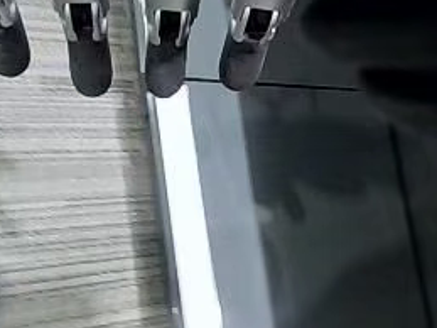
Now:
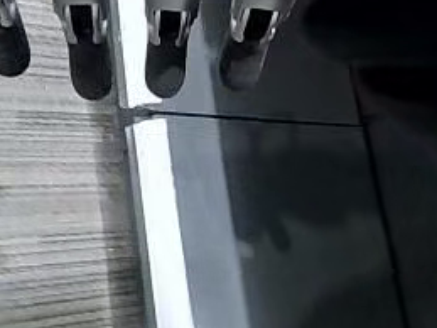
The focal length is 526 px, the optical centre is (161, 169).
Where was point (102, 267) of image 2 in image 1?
[125, 230]
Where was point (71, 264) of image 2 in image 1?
[96, 227]
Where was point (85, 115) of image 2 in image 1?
hidden
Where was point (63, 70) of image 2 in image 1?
hidden
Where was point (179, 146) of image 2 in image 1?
[200, 113]
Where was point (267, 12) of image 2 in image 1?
on the gripper
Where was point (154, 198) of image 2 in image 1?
[179, 167]
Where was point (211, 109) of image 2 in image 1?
hidden
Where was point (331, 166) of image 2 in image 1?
[356, 134]
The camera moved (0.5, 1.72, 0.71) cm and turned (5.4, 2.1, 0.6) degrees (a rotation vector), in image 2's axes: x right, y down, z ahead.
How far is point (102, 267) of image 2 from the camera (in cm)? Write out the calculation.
Same point in image 1: (125, 230)
Lens distortion: small
Without the rotation = (125, 230) rotated by (-5.4, -2.1, -0.6) degrees = (106, 282)
Parallax in y = 282 − 267 = 15 px
Pixels from centre = 282 − 169 = 113 px
Depth = (focal length × move down − pixels from centre × move ahead) ÷ parallax = (526 × 1.72 − 113 × 0.71) ÷ 15 = (904.72 − 80.23) ÷ 15 = 824.49 ÷ 15 = 55.0 cm
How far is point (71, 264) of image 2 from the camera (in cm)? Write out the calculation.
Same point in image 1: (96, 227)
Lens distortion: small
Without the rotation = (96, 227) rotated by (-5.4, -2.1, -0.6) degrees = (76, 279)
Parallax in y = 279 − 264 = 15 px
Pixels from centre = 279 − 169 = 110 px
Depth = (focal length × move down − pixels from centre × move ahead) ÷ parallax = (526 × 1.72 − 110 × 0.71) ÷ 15 = (904.72 − 78.1) ÷ 15 = 826.62 ÷ 15 = 55.1 cm
